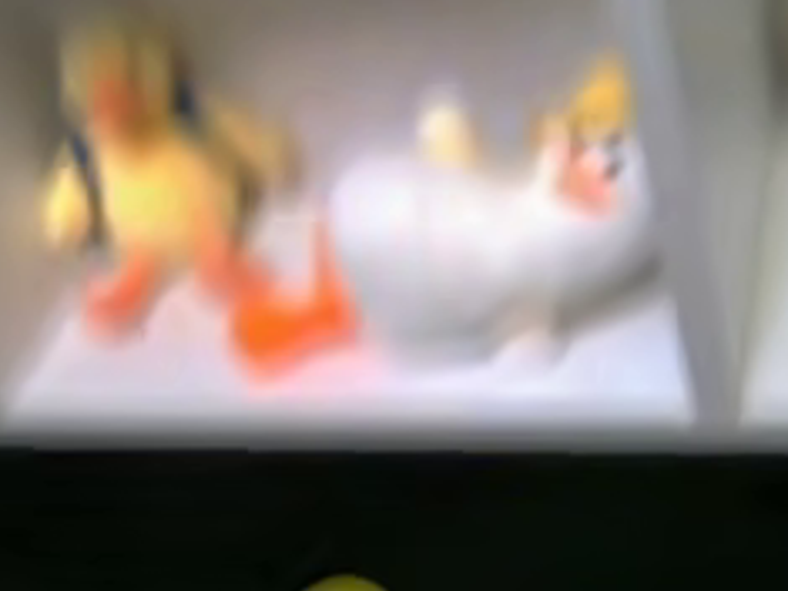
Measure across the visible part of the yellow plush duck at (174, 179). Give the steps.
Actual span: about 9.8 cm
Opposite edges: (59, 167), (266, 190)
Apparent span = sqrt((266 - 59)^2 + (190 - 167)^2) = 208 px
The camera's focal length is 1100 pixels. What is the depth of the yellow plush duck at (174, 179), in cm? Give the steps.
Depth = focal length * actual span / apparent span = 1100 * 9.8 / 208 = 51.8 cm
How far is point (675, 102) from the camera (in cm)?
27.0
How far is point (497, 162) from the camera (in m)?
0.372
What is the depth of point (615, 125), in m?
0.341
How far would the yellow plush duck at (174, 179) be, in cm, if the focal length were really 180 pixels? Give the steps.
Depth = focal length * actual span / apparent span = 180 * 9.8 / 208 = 8.5 cm
